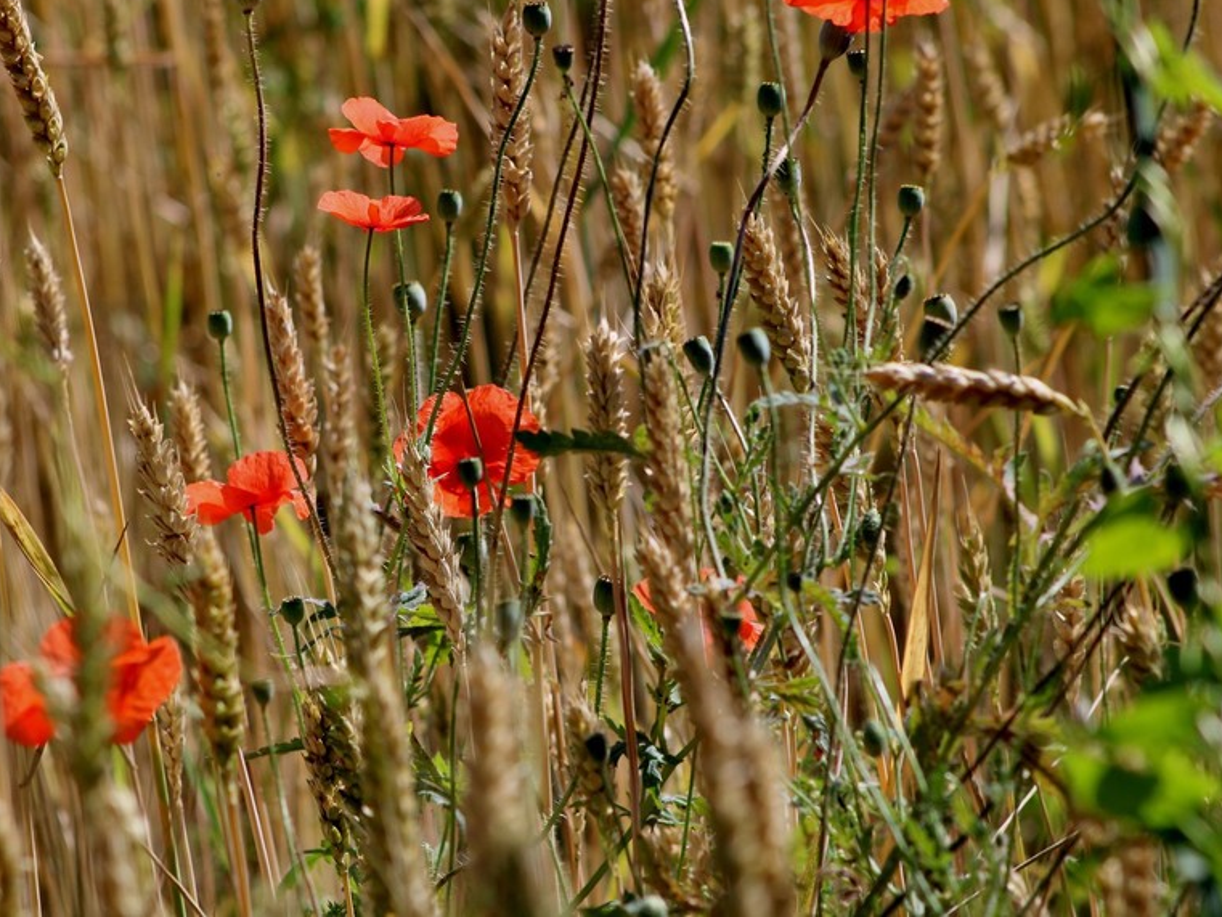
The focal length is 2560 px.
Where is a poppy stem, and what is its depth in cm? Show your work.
Location: (256, 265)
Endpoints: (246, 10), (323, 554)
Span in the image = √((323 − 246)² + (554 − 10)²) = 549 px
True span ≈ 21.6 cm
Distance from the camera = focal length × true span ÷ span in the image = 2560 × 21.6 ÷ 549 = 100.7 cm
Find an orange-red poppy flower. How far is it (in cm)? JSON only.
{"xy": [60, 664], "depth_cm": 89.9}
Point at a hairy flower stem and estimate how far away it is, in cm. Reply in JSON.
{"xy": [562, 241], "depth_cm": 98.4}
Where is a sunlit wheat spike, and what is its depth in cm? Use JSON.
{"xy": [20, 52], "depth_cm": 96.6}
